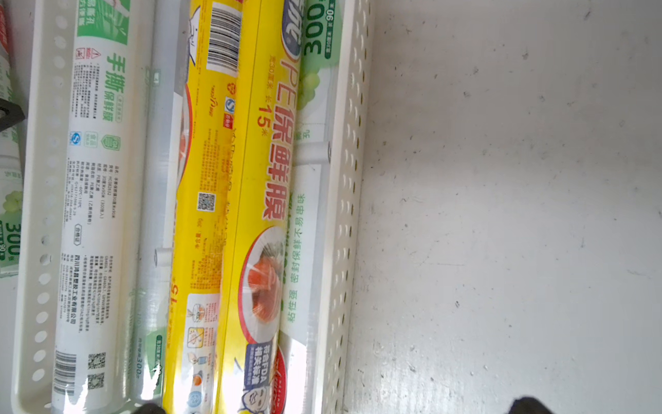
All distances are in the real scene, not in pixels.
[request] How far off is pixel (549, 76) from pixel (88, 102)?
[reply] 0.314 metres
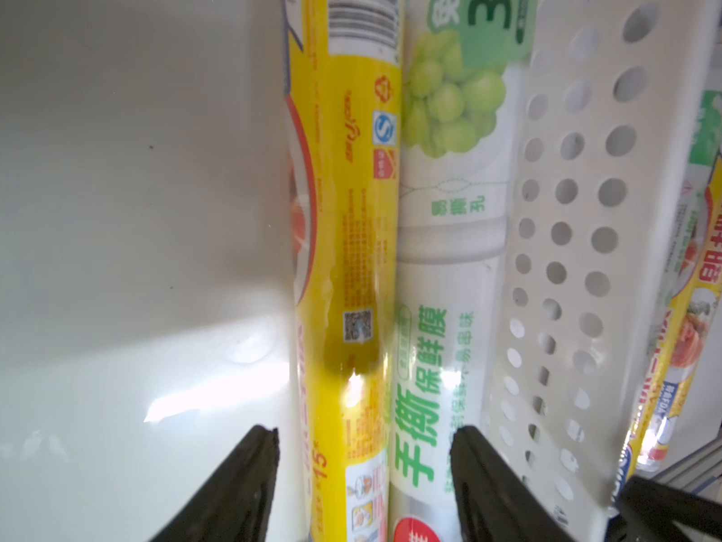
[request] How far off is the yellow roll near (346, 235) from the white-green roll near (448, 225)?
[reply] 0.039 metres
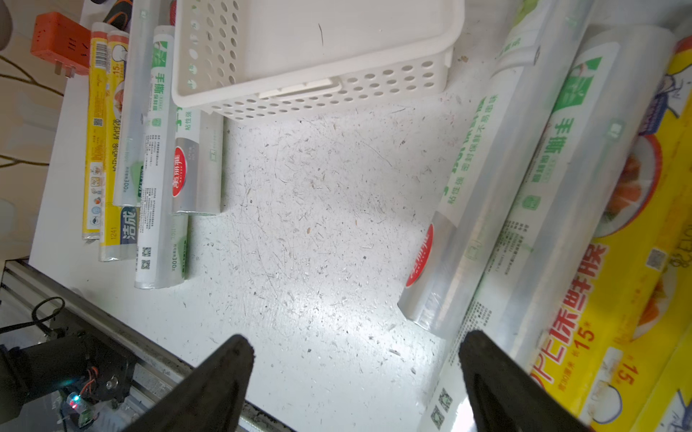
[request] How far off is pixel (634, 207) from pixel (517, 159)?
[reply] 0.068 metres
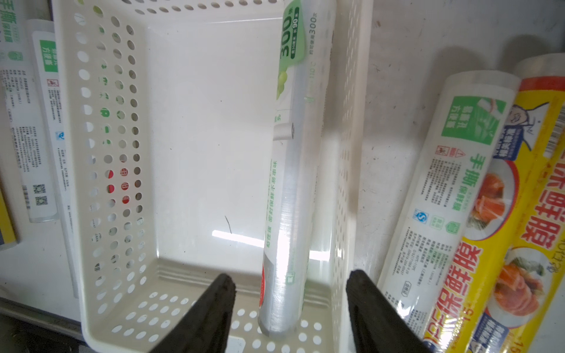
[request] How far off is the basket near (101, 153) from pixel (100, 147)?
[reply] 0.006 metres
